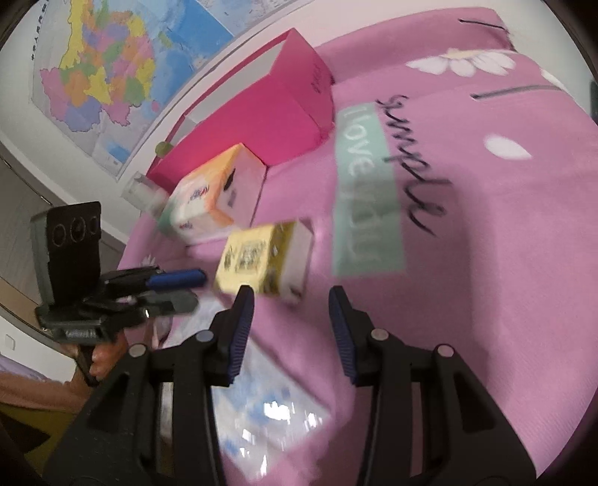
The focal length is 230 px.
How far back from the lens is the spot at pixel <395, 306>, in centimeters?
10.9 cm

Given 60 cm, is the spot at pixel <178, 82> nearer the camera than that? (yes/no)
yes

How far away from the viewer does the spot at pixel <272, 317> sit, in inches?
6.1 in

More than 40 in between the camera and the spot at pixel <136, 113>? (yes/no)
no

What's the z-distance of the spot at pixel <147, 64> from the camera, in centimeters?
31.8 cm

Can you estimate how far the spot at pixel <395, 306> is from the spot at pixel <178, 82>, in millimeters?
535 mm

